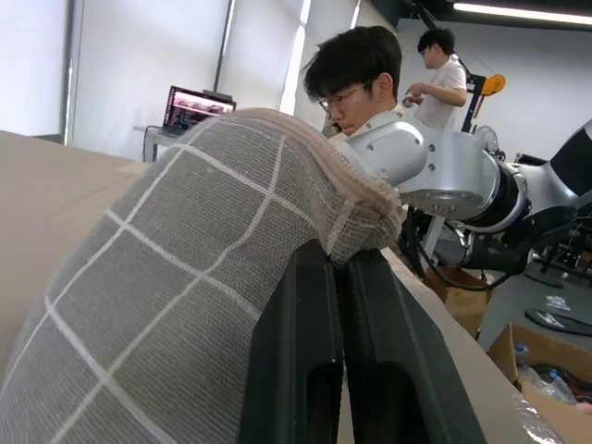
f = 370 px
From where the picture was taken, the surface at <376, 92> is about 0.866 metres away.
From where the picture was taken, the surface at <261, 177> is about 0.113 metres away.
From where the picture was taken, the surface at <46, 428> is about 0.086 metres away.
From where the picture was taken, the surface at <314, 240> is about 0.094 metres away.
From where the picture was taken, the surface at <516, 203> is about 0.308 metres away.
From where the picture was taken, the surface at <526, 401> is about 0.245 metres away.
